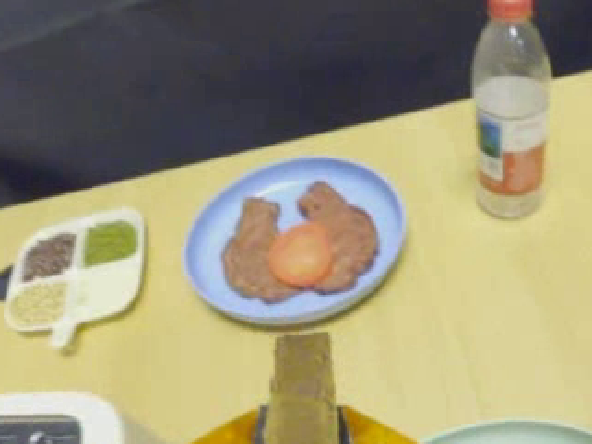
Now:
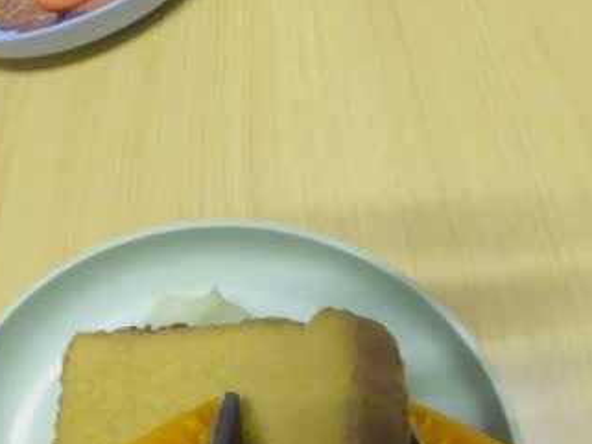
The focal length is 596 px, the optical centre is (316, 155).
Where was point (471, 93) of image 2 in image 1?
out of view
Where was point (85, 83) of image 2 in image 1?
[339, 341]
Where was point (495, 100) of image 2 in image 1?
out of view
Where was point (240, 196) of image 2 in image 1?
[478, 409]
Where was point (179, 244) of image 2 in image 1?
[464, 443]
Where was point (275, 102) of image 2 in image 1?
[482, 345]
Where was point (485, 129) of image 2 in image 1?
out of view
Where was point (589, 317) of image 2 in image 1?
out of view
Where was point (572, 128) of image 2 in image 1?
out of view
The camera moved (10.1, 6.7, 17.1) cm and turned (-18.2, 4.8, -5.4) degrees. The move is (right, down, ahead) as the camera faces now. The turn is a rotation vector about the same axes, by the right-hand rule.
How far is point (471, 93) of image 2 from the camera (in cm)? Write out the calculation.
Match in image 1: out of view, so can't triangulate
Depth ≈ 28.7 cm
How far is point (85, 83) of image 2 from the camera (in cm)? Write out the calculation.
Match in image 1: (339, 341)
Lens distortion: too large to triangulate
Depth ≈ 32.2 cm
